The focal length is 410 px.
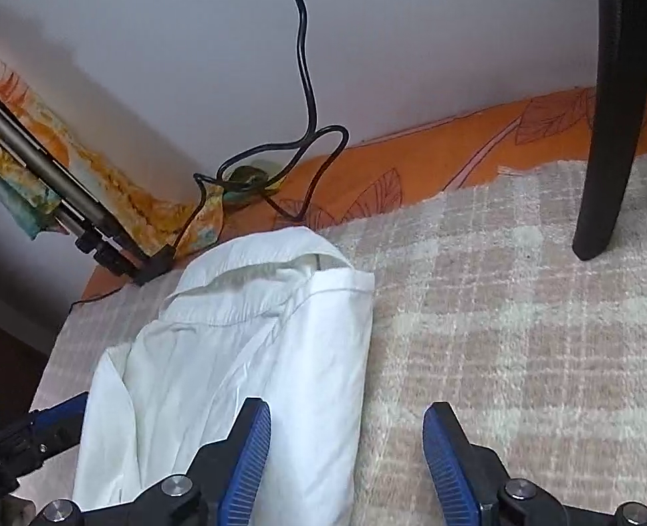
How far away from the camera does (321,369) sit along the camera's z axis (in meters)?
0.130

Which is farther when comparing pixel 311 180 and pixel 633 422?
pixel 311 180

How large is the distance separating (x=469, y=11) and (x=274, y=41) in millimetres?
112

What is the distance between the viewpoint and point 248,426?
104 mm

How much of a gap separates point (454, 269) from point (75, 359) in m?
0.399

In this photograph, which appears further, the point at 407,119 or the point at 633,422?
the point at 407,119

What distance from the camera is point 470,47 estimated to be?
0.627 feet

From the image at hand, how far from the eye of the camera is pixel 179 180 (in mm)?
352

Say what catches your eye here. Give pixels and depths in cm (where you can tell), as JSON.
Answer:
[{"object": "shirt", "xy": [256, 345]}, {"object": "black tripod", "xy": [624, 71], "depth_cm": 7.9}, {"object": "orange sheet", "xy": [537, 132], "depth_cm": 18.1}]

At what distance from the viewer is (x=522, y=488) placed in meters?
0.070

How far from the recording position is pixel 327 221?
23.9 cm

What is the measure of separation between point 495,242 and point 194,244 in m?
0.246

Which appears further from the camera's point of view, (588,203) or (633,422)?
(588,203)

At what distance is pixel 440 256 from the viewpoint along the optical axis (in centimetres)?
17.1

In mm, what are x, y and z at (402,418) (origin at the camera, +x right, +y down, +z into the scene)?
(28, 55, 138)

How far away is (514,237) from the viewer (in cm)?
15.3

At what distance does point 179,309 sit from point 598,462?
9.36 inches

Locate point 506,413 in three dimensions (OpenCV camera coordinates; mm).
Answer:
(58, 47, 116)
